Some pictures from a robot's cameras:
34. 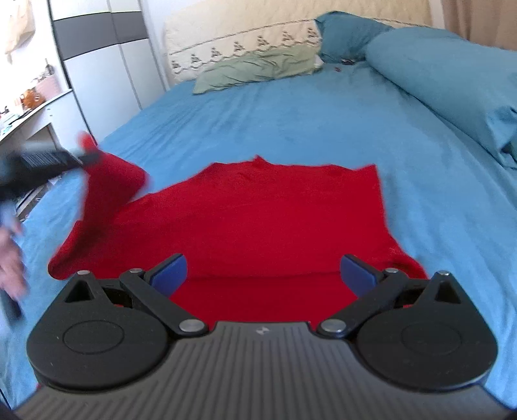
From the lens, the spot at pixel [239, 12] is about 111.6 centimetres away.
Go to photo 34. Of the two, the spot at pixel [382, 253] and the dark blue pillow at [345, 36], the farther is the dark blue pillow at [345, 36].
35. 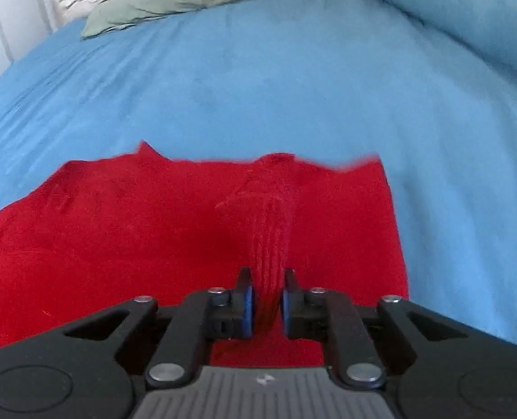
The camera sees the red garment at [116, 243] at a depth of 19.6 centimetres.
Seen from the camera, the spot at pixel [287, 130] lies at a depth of 32.7 centimetres.
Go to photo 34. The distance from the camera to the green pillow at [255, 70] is 102.9 centimetres.
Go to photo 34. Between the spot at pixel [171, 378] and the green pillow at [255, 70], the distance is 121.3 centimetres.
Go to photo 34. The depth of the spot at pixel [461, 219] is 24.9 centimetres.
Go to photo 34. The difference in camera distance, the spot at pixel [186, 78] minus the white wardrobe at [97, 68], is 48.6 centimetres.
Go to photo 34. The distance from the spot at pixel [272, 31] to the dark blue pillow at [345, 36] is 43.8 centimetres.
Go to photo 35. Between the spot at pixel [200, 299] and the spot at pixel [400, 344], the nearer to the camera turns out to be the spot at pixel [400, 344].
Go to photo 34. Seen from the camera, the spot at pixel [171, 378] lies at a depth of 4.0 centimetres.
